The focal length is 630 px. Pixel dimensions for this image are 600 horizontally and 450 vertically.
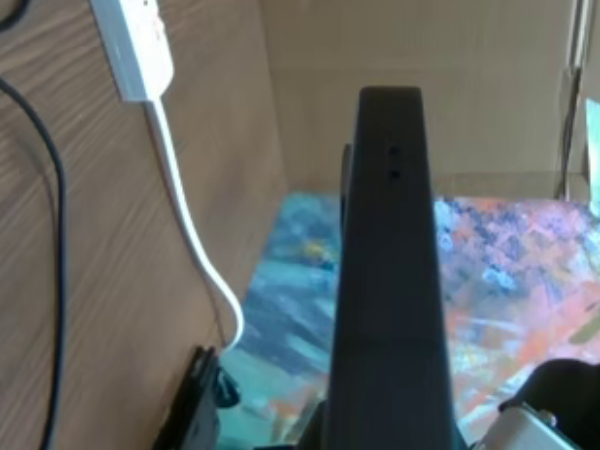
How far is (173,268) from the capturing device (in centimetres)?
64.3

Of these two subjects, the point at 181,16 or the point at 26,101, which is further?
the point at 181,16

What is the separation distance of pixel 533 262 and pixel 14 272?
2.834ft

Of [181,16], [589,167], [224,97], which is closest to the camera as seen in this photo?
[181,16]

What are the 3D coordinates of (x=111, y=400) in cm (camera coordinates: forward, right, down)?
(53.7, -14.8, 14.1)

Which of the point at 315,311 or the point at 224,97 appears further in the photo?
the point at 315,311

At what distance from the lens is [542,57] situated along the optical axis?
83.9 centimetres

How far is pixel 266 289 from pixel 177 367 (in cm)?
57.9

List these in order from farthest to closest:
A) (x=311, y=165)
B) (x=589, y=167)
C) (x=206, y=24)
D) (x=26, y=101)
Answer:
(x=311, y=165) > (x=589, y=167) > (x=206, y=24) > (x=26, y=101)

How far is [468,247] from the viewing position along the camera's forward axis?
3.509 ft

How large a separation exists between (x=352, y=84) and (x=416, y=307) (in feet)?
2.886

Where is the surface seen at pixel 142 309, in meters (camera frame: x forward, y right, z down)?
(0.584, -0.135, 0.074)

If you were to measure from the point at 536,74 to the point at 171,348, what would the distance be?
0.606m

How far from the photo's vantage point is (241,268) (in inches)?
32.99

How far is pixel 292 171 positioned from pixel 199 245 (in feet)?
1.297

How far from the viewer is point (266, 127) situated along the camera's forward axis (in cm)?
93.3

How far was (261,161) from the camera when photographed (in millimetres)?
915

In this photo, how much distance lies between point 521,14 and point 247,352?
85.9cm

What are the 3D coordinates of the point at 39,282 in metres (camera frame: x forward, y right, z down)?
(0.443, -0.168, 0.037)

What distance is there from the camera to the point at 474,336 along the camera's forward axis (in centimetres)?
119.4

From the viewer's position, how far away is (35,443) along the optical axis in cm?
44.3

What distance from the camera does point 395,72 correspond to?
90.5 centimetres

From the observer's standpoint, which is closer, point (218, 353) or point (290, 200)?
point (218, 353)
